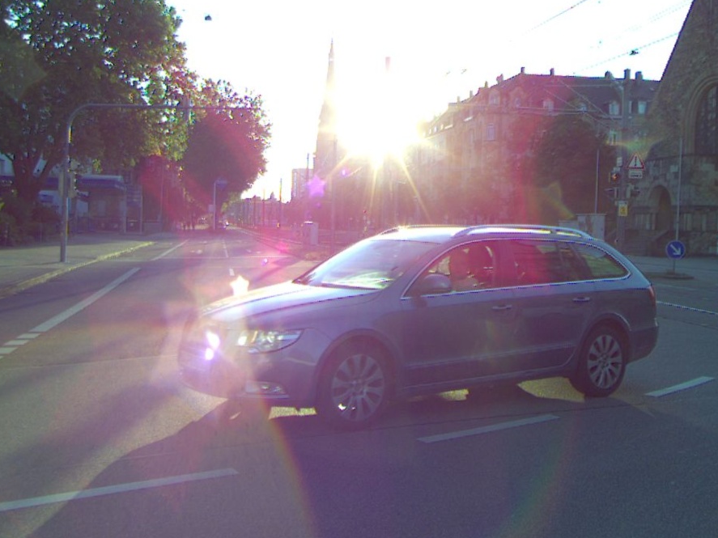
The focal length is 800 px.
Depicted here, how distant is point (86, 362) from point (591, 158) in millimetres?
66358

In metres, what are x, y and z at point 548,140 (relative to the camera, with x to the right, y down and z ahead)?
(16.50, -10.95, 70.98)

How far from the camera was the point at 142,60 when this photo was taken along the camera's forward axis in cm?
5457

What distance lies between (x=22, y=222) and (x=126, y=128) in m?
14.5

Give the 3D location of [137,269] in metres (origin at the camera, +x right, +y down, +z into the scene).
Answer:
(-6.46, 0.03, 22.76)

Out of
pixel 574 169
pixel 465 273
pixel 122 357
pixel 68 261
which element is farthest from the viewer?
pixel 574 169

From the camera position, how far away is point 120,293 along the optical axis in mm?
16597

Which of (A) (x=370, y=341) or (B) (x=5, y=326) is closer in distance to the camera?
(A) (x=370, y=341)

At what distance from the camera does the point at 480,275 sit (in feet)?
21.2

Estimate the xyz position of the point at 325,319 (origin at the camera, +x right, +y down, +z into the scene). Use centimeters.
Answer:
(-27, 35, 597)

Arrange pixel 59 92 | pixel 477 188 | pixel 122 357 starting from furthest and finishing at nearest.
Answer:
pixel 477 188 > pixel 59 92 > pixel 122 357

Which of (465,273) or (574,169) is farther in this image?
(574,169)

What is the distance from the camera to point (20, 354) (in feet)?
29.7

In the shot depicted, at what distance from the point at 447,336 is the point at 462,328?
0.64ft

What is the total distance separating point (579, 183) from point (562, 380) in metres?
68.9

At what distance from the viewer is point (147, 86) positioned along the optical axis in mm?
52643

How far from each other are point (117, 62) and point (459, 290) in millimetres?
50116

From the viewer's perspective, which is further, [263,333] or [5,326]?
[5,326]

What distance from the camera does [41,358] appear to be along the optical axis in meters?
8.71

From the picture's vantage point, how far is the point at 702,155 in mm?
56198

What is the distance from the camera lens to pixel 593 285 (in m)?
7.50

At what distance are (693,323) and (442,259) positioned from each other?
22.0 ft

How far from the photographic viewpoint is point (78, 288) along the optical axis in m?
17.5
